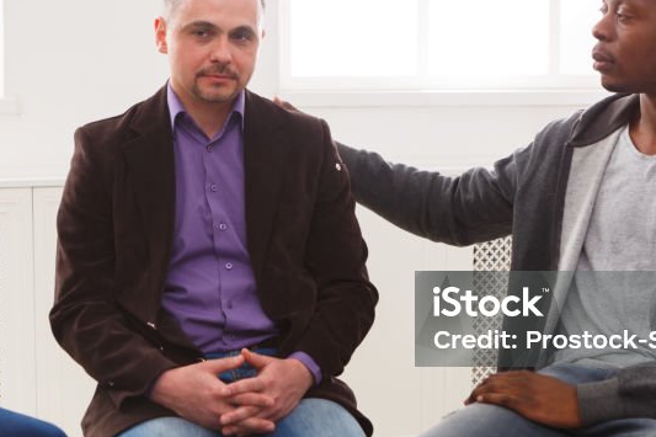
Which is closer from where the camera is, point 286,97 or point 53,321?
point 53,321

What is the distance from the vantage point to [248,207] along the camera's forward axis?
6.94 feet

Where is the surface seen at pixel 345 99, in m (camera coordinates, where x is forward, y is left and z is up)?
(3.39, -0.05, 0.36)

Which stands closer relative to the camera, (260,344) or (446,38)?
(260,344)

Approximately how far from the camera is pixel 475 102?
11.5 feet

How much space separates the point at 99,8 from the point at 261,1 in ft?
3.23

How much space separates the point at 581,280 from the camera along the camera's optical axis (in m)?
2.13

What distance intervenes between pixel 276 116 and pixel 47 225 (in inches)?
42.5

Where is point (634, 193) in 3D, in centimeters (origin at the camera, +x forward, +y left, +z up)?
(211, -56, 5)

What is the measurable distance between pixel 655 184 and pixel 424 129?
1.44 metres

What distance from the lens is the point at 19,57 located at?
3030mm

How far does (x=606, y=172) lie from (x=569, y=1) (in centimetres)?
183

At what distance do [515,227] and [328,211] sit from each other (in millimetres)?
368

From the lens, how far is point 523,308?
2.21 meters

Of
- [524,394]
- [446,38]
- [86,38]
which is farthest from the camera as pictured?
[446,38]

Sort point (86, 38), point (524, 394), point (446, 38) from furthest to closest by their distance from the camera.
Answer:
point (446, 38) → point (86, 38) → point (524, 394)

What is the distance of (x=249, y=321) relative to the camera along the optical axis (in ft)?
6.87

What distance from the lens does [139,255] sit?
2.06 meters

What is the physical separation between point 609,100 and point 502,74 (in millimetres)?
1565

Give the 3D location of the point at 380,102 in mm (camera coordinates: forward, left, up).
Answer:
(3407, -158, 347)

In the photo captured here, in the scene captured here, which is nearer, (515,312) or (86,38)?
(515,312)

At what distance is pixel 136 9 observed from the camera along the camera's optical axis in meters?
3.08

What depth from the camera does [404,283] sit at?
3.33 m
